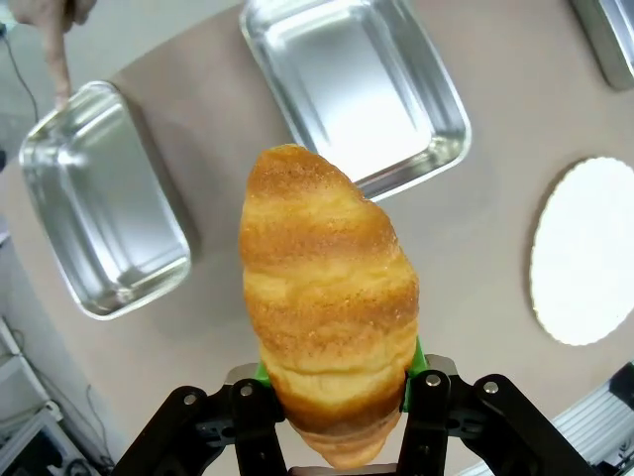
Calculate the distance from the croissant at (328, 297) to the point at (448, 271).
About 26.3 cm
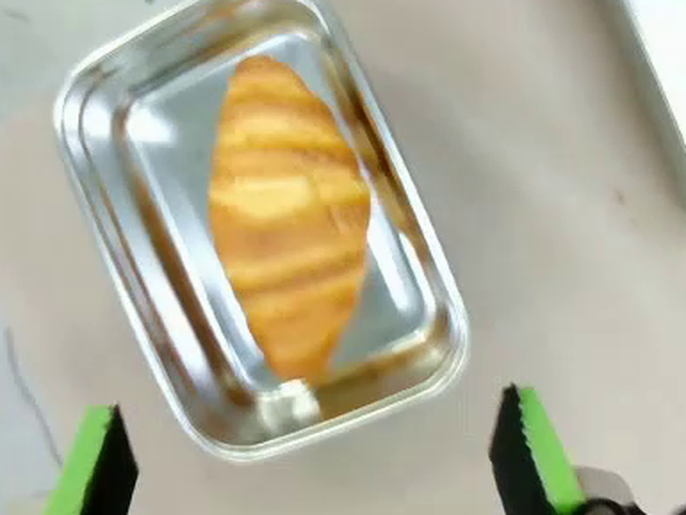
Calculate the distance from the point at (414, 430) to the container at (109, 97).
About 21.5 cm
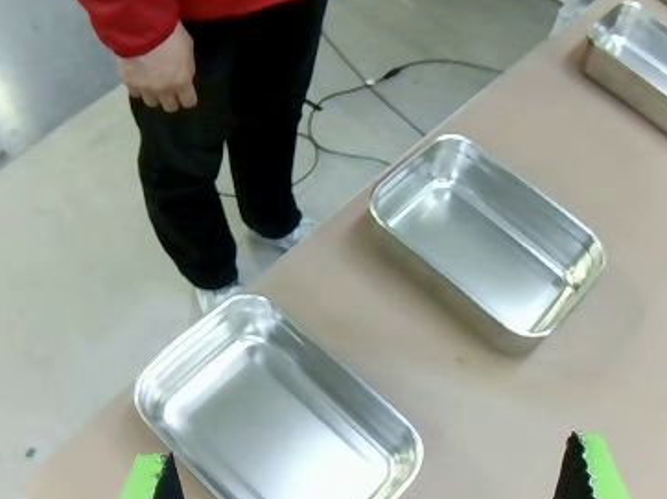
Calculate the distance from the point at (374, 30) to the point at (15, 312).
About 136.0 cm
